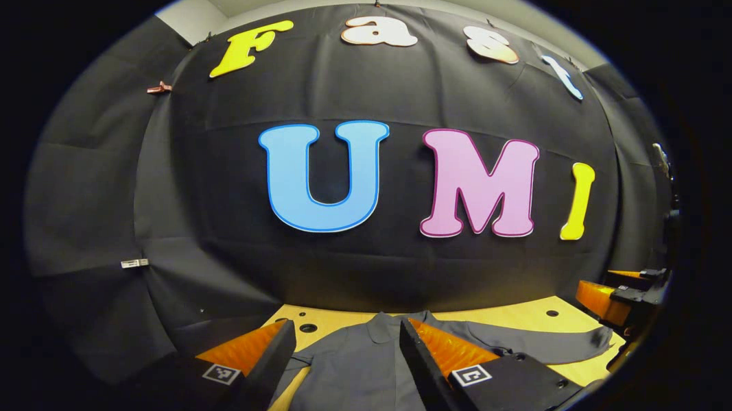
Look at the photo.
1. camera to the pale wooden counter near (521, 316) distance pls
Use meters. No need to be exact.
About 0.50 m.
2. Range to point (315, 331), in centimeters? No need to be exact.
About 51 cm.
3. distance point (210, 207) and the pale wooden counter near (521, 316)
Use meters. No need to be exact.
About 1.08 m.
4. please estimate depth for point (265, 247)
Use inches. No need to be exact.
About 22 in.
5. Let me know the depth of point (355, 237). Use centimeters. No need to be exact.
About 54 cm.
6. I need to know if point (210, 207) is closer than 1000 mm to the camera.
Yes.
